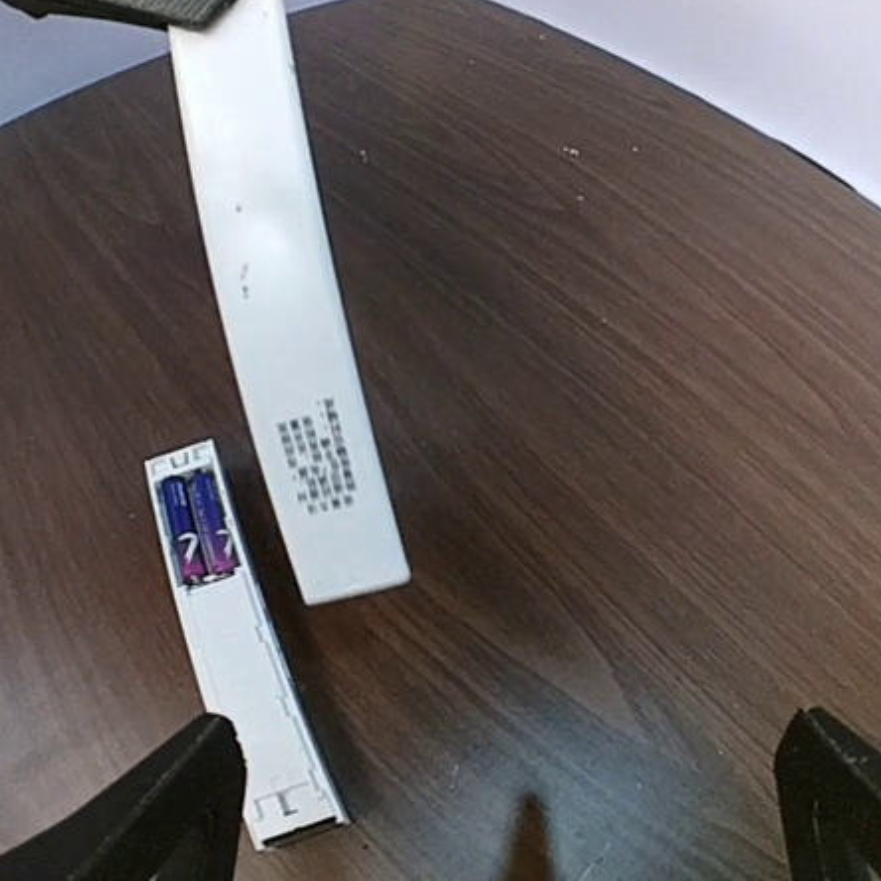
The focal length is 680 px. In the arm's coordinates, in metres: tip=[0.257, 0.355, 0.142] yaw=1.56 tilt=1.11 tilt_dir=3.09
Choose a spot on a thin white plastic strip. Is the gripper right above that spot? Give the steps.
Thin white plastic strip: pixel (260, 211)
Going straight down, the gripper lands at: (477, 819)
Error right in the picture ~ -0.057 m
Error up in the picture ~ 0.106 m
Picture right, in the arm's axes = (cos(yaw), sin(yaw)) = (cos(1.56), sin(1.56)) = (0.011, 1.000)
Picture up, in the arm's axes = (-sin(yaw), cos(yaw)) = (-1.000, 0.011)
Move = error right * picture right + error up * picture up = -0.057 * (0.011, 1.000) + 0.106 * (-1.000, 0.011) = (-0.107, -0.056) m
New position = tip + move = (0.257, 0.355) + (-0.107, -0.056) = (0.150, 0.299) m
Distance to move = sqrt((-0.107)**2 + (-0.056)**2) = 0.121 m
Lined up (within 0.02 m)? 0.121 >= 0.02, so no
